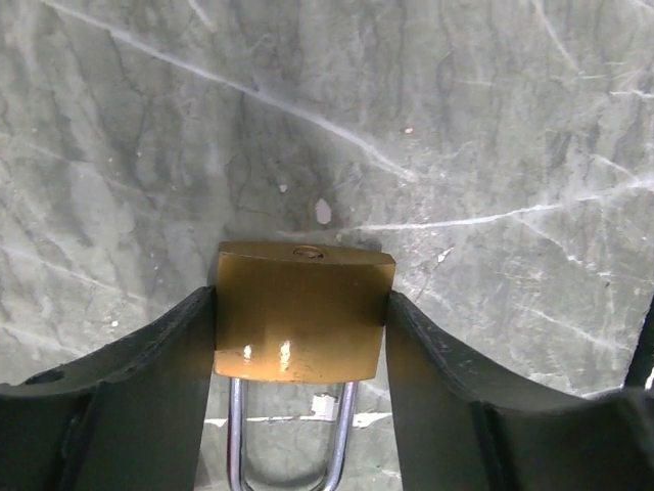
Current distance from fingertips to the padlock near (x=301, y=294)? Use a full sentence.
Measured from the fingertips, the padlock near (x=301, y=294) is 1.2 cm away.
